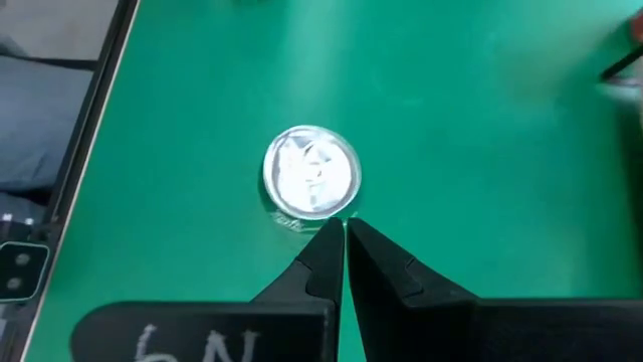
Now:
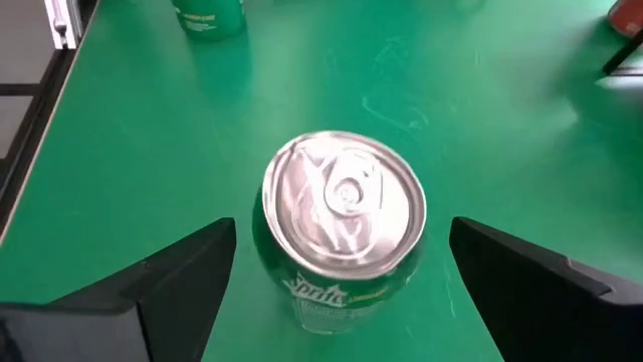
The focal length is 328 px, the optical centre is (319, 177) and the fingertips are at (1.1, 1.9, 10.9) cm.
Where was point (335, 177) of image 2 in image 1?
[308, 158]
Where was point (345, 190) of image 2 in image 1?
[312, 168]
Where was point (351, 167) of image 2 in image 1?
[319, 153]
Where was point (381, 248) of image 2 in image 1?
[325, 204]
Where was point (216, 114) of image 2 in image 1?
[252, 73]
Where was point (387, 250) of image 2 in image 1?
[329, 206]
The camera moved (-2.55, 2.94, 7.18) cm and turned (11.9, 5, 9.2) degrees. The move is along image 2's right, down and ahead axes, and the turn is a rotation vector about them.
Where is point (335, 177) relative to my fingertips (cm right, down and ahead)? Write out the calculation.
Same point in image 1: (308, 158)
Lens distortion: small
Corrected for the turn = (308, 158) rotated by (-11.9, -5, -9.2) degrees = (282, 231)
Parallax in y = 231 − 177 = 54 px
Pixels from centre = 231 − 177 = 54 px
Depth = (focal length × move down − pixels from centre × move ahead) ÷ parallax = (328 × 2.94 − 54 × 7.18) ÷ 54 = (964.32 − 387.72) ÷ 54 = 576.6 ÷ 54 = 10.7 cm
Right of the camera = (x − centre x) × depth ÷ focal length = (335 − 319) × 10.7 ÷ 328 = 0.5 cm
Down from the camera = (y − centre y) × depth ÷ focal length = (177 − 177) × 10.7 ÷ 328 = 0.0 cm
Offset = (right, down, depth) − fingertips = (0.5, 0.0, 10.7) − (1.1, 1.9, 10.9) = (-0.6, -1.9, -0.2) cm
Between the fingers? no
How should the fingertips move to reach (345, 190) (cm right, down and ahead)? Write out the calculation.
Same point in image 1: (312, 168)
Lens distortion: small
Corrected for the turn = (312, 168) rotated by (-11.9, -5, -9.2) degrees = (287, 240)
Parallax in x = 287 − 345 = -58 px
Pixels from centre = 287 − 319 = -32 px
Depth = (focal length × move right − pixels from centre × move ahead) ÷ parallax = (328 × (-2.55) − (-32) × 7.18) ÷ (-58) = (-836.4 − (-229.76)) ÷ (-58) = -606.64 ÷ (-58) = 10.5 cm
Right of the camera = (x − centre x) × depth ÷ focal length = (345 − 319) × 10.5 ÷ 328 = 0.8 cm
Down from the camera = (y − centre y) × depth ÷ focal length = (190 − 177) × 10.5 ÷ 328 = 0.4 cm
Offset = (right, down, depth) − fingertips = (0.8, 0.4, 10.5) − (1.1, 1.9, 10.9) = (-0.3, -1.5, -0.4) cm
Between the fingers? maybe
